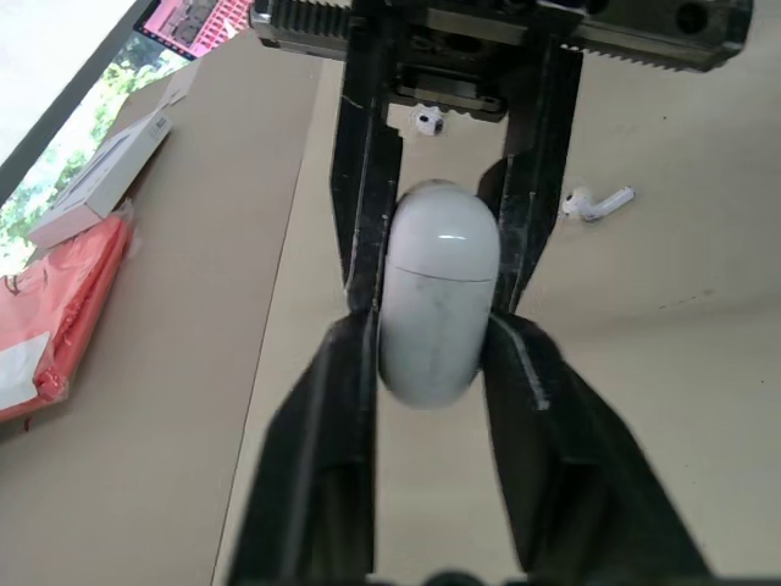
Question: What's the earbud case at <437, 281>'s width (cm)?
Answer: 2.0 cm

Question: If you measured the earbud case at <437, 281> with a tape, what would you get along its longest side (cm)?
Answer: 4.2 cm

